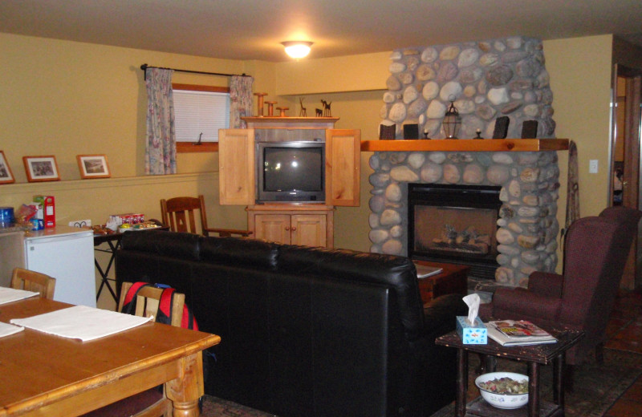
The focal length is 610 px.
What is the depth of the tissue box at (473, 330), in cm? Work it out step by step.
Edges: (456, 330), (487, 330)
True span: about 13.5 cm
Span in pixels = 487 - 456 = 31 px
Depth = focal length * true span / span in pixels = 610 * 13.5 / 31 = 265.6 cm
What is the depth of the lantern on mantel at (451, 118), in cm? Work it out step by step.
Edges: (454, 105), (445, 138)
True span: about 31.3 cm
Span in pixels = sqrt((454 - 445)^2 + (138 - 105)^2) = 34 px
Depth = focal length * true span / span in pixels = 610 * 31.3 / 34 = 561.6 cm
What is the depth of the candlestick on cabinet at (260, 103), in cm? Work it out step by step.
Edges: (260, 92), (262, 115)
True span: about 24.4 cm
Span in pixels = sqrt((262 - 260)^2 + (115 - 92)^2) = 23 px
Depth = focal length * true span / span in pixels = 610 * 24.4 / 23 = 647.1 cm
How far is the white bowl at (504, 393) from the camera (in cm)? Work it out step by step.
Edges: (475, 385), (528, 385)
True span: about 23.8 cm
Span in pixels = 528 - 475 = 53 px
Depth = focal length * true span / span in pixels = 610 * 23.8 / 53 = 273.9 cm
